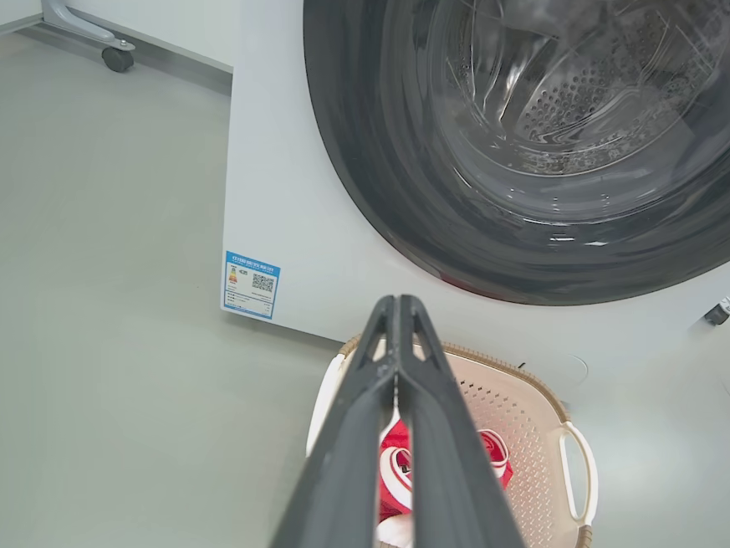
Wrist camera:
Q1. What's the depth of the spot at (x=562, y=25) in this frame?
A1. Roughly 34.7 centimetres.

Q2. how much behind the spot at (x=447, y=2) is the spot at (x=593, y=340)
A2. Roughly 20.9 centimetres.

Q3. How far off is the spot at (x=2, y=495) from whoever took this picture?
A3. Roughly 39.2 centimetres.

Q4. How far off is the basket at pixel (x=526, y=412) from whoever took this picture?
A4. Roughly 50.6 centimetres.

